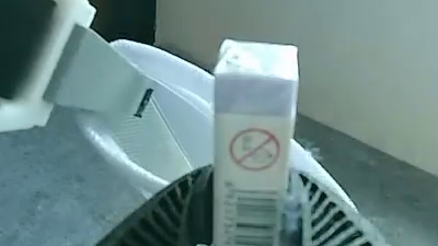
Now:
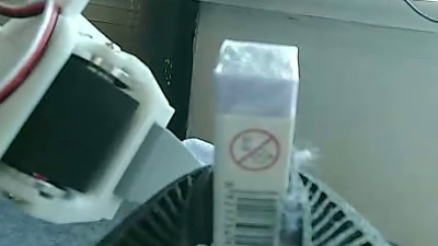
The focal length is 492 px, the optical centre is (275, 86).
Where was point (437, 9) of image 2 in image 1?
out of view
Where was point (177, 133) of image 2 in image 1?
[146, 34]
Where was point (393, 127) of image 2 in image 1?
[364, 26]
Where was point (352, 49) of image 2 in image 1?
out of view
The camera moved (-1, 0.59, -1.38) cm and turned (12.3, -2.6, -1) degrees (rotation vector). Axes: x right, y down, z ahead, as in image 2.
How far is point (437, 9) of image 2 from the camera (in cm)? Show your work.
Match in image 1: out of view, so can't triangulate
Estimated depth: about 46.5 cm
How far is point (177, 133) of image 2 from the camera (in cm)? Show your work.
Match in image 1: (146, 34)
Lens distortion: small
Corrected for the turn = (146, 34) rotated by (-12.3, 2.6, 1) degrees = (170, 138)
Disparity in x = 170 - 177 = -7 px, too small to triangulate
Estimated depth: about 81.1 cm
